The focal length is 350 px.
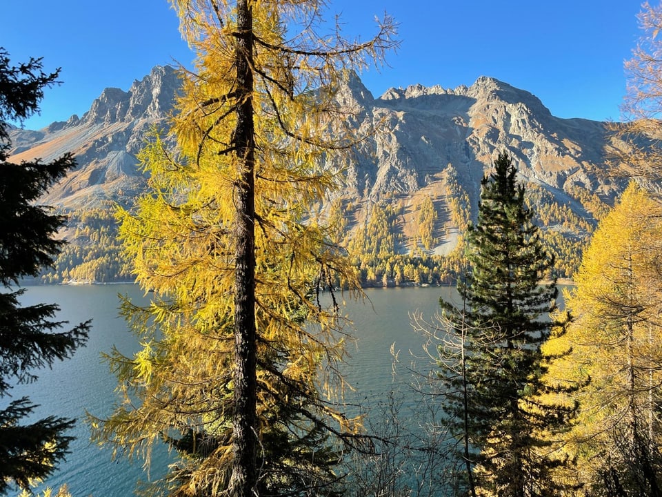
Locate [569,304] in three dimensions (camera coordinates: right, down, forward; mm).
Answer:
(11949, 2819, 17391)

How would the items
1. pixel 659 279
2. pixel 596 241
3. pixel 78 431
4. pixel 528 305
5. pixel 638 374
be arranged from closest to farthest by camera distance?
pixel 659 279, pixel 638 374, pixel 528 305, pixel 596 241, pixel 78 431

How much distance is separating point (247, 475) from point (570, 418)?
1169 cm

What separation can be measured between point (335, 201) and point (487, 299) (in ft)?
30.1

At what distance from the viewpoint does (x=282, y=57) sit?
427 cm

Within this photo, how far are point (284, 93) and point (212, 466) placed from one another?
181 inches

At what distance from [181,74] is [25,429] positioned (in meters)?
5.74

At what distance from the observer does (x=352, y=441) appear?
4.68m

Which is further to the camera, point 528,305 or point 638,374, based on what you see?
point 528,305

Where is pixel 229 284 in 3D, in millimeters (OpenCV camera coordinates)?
(-1271, 452, 4332)

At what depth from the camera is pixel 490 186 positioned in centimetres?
1333

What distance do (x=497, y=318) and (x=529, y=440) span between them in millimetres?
3581

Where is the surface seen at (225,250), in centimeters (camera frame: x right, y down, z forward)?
(-134, 2, 441)

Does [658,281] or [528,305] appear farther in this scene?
[528,305]

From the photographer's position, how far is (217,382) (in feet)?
14.2

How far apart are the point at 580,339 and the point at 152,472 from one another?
78.5 ft

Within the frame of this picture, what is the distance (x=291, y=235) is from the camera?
445 centimetres

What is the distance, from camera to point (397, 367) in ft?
113

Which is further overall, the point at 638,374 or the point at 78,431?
the point at 78,431

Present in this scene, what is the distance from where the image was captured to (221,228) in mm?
4465

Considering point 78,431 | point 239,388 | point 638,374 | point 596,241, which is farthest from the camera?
point 78,431

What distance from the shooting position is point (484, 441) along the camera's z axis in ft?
35.9

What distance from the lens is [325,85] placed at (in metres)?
4.36
